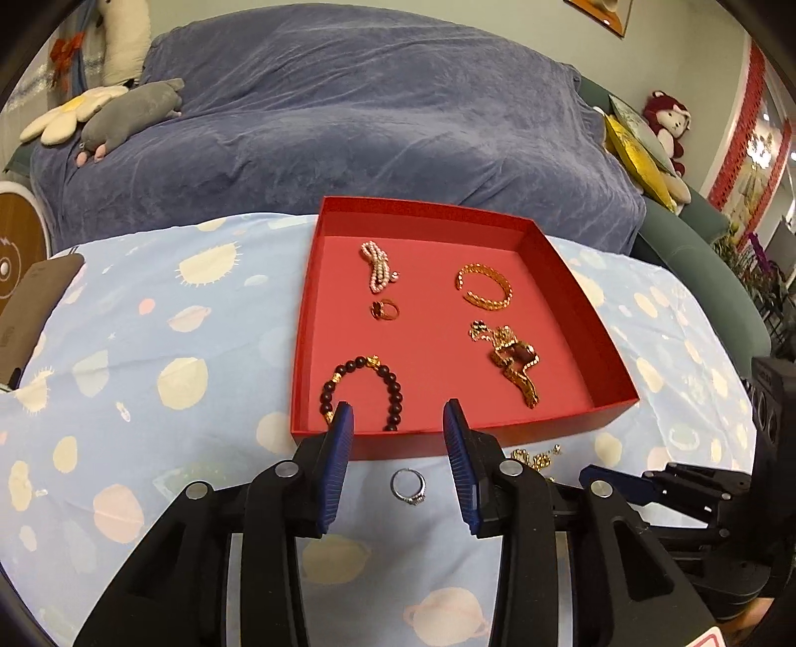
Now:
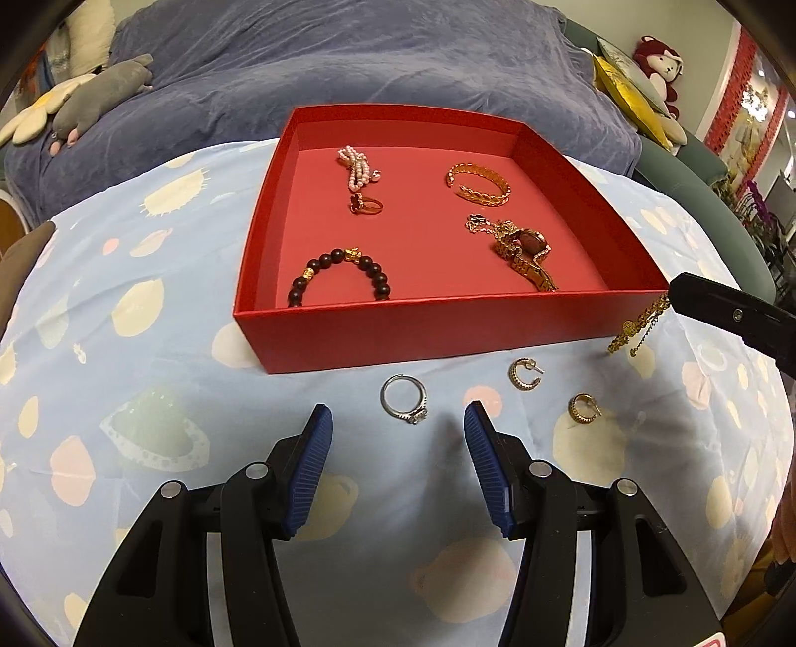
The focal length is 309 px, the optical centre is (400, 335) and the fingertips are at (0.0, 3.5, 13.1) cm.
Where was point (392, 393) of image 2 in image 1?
[399, 481]
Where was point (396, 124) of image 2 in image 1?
[416, 219]
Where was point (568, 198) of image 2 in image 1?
[562, 304]
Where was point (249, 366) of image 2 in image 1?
[289, 453]
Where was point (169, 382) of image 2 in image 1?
[219, 459]
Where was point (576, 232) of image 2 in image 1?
[566, 335]
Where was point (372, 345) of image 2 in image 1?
[389, 451]
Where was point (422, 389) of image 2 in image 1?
[423, 480]
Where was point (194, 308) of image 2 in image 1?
[238, 396]
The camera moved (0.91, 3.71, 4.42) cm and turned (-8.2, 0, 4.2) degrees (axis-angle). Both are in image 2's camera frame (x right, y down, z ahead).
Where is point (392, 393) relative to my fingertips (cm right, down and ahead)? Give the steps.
Match in image 1: (399, 481)
Lens distortion: too large to triangulate
Depth ≈ 14.1 cm
Right of the camera = (x − centre x) × depth / focal length = (392 − 400) × 14.1 / 309 = -0.4 cm
Down from the camera = (y − centre y) × depth / focal length = (393 − 335) × 14.1 / 309 = 2.6 cm
From the fingertips = (right, down, depth) − fingertips = (-0.4, 2.6, 14.1) − (0.0, 3.5, 13.1) = (-0.4, -0.9, 1.0) cm
Between the fingers? maybe
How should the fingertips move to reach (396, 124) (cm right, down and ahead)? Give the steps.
Match in image 1: (416, 219)
Lens distortion: too large to triangulate
Depth ≈ 25.1 cm
Right of the camera ≈ -0.3 cm
Down from the camera ≈ -20.6 cm
From the fingertips = (right, down, depth) − fingertips = (-0.3, -20.6, 25.1) − (0.0, 3.5, 13.1) = (-0.3, -24.1, 12.0) cm
Between the fingers? no
